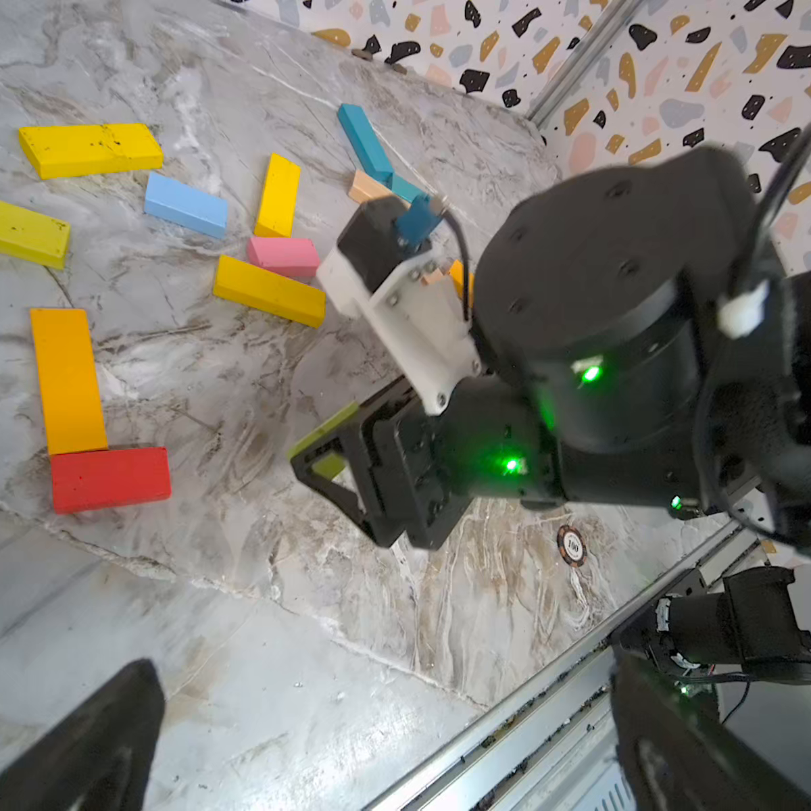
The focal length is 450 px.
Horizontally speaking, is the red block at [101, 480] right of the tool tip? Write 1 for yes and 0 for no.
0

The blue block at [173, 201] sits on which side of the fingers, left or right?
left

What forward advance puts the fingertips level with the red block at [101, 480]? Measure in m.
0.159 m

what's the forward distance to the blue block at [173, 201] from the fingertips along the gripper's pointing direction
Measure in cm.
32.5 cm

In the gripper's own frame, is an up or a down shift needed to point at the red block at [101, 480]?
down

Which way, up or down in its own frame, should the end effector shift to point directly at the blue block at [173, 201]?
up

